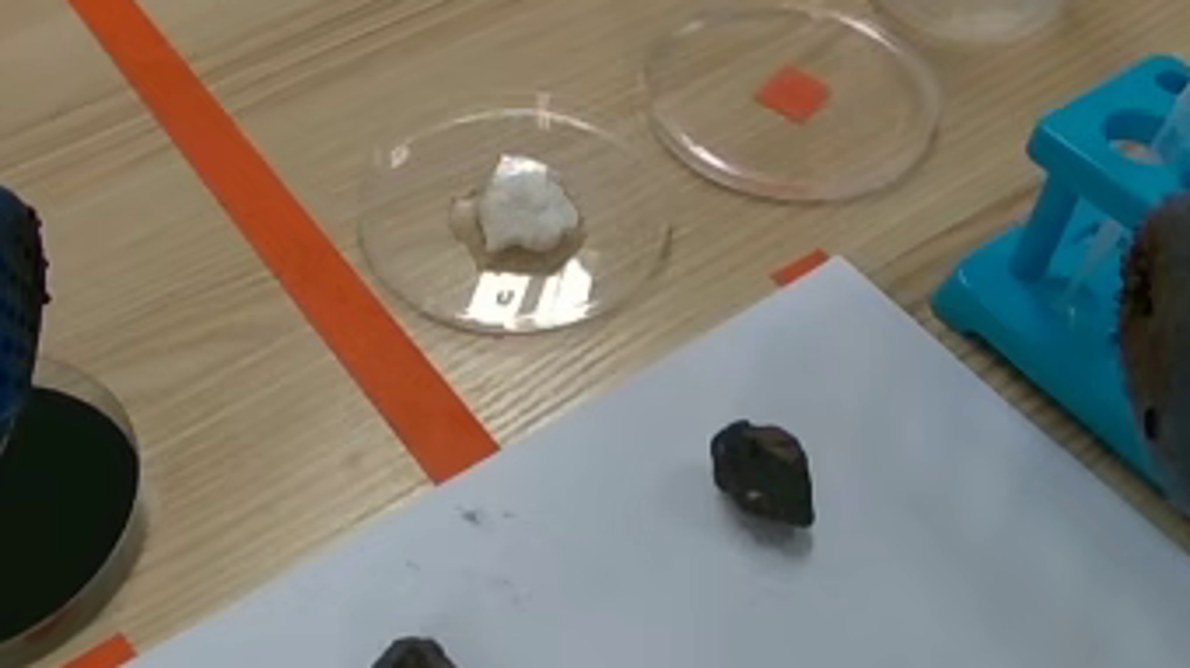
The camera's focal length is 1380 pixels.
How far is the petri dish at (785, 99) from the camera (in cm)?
44.2
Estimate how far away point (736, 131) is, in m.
0.433
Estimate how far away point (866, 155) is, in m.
0.424
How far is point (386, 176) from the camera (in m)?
0.420
